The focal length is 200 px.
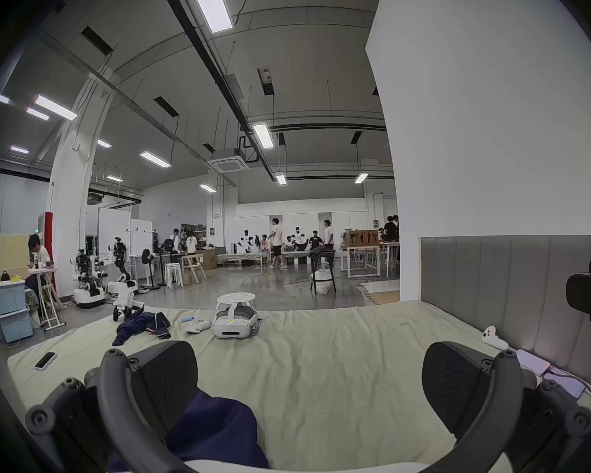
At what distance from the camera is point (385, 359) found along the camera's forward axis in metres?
0.50

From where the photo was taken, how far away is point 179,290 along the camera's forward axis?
3.67 meters

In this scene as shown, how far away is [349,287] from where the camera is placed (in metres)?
3.53

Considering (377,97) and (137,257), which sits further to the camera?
(377,97)

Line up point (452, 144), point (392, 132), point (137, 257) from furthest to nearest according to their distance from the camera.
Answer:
point (137, 257), point (392, 132), point (452, 144)

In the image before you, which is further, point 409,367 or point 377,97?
point 377,97

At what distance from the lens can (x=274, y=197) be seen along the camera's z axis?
8067mm

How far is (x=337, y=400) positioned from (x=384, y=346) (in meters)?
0.31

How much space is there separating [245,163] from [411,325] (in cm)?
600.5

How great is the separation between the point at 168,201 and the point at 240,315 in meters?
9.41

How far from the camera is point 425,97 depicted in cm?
87.0

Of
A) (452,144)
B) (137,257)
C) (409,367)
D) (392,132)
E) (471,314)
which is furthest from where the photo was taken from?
(137,257)

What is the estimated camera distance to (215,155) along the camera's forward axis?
5274 mm

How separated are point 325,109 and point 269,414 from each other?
6.95 metres

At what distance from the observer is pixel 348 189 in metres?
8.00

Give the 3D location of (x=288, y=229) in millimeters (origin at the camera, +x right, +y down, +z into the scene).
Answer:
(-255, -255, 7564)

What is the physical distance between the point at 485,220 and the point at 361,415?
830 millimetres

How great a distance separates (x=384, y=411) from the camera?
295mm

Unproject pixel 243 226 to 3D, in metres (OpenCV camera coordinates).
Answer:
(-2.051, -0.388, 7.789)

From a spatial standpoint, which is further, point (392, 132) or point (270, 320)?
point (392, 132)

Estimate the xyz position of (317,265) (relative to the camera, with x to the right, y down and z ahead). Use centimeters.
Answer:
(39.8, 52.0, 356.3)

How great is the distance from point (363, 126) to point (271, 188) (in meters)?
4.53

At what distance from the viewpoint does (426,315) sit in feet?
2.57
